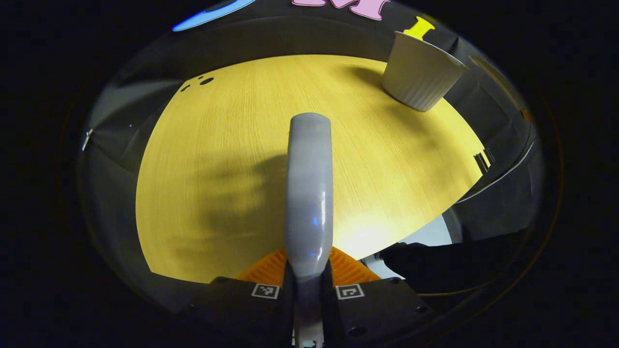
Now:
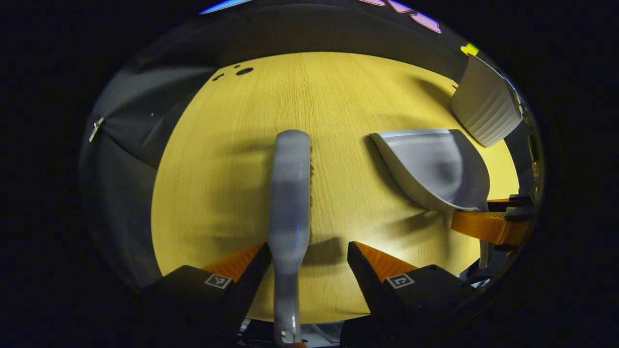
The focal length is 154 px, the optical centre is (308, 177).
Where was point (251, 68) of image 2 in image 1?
[212, 78]
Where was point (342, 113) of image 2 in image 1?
[281, 104]
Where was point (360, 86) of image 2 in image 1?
[299, 83]
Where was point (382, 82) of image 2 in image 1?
[321, 77]
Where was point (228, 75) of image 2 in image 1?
[193, 85]
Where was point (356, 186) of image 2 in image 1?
hidden
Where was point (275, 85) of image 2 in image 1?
[230, 91]
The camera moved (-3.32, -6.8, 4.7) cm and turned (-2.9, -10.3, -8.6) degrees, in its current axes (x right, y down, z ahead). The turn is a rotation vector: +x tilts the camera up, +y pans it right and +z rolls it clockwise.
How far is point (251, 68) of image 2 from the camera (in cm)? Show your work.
Match in image 1: (212, 78)
Lens distortion: too large to triangulate
Depth by eye ≈ 32.9 cm
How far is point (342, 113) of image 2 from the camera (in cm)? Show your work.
Match in image 1: (281, 104)
Lens distortion: too large to triangulate
Depth by eye ≈ 23.2 cm
